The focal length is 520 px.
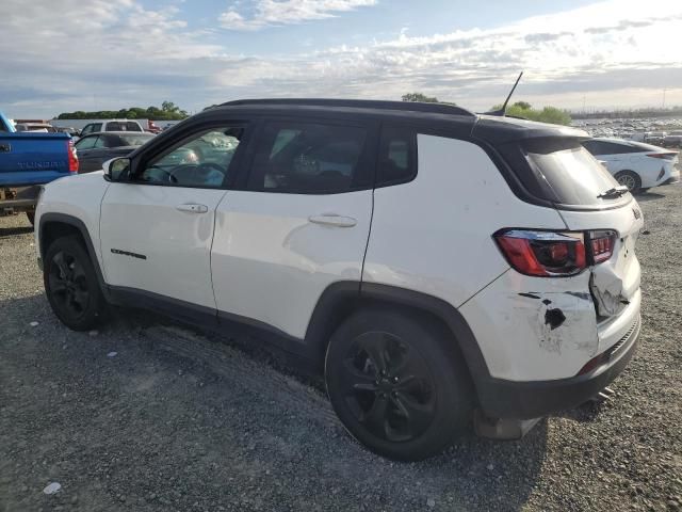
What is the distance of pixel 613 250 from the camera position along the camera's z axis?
2381 mm

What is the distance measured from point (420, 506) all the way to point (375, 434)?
1.42ft

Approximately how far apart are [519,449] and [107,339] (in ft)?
10.5

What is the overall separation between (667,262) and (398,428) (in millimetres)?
5405

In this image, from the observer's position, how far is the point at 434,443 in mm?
2605

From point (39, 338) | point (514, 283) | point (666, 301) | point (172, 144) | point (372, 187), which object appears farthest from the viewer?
point (666, 301)

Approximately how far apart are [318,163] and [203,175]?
0.94 meters

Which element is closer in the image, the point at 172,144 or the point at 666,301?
the point at 172,144

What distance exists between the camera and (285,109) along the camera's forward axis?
315 cm

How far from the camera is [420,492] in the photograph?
101 inches

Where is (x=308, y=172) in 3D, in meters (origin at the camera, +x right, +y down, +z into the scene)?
(-0.18, -0.47, 2.94)

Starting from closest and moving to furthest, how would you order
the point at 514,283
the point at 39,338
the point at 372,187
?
the point at 514,283
the point at 372,187
the point at 39,338

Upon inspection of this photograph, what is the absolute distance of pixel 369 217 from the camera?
260 cm

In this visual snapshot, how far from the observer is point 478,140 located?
2445mm

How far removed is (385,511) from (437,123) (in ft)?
6.11

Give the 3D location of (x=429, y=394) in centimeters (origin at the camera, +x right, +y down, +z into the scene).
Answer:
(43, 67, 256)

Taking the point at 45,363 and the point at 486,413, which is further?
the point at 45,363

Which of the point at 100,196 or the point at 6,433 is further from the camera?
the point at 100,196

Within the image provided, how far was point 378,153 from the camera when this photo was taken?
8.87 ft

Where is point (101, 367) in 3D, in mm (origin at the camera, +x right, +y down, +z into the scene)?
(-1726, 803, 3785)

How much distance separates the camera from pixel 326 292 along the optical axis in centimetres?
275

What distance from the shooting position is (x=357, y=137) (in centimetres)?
282

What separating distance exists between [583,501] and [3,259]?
276 inches
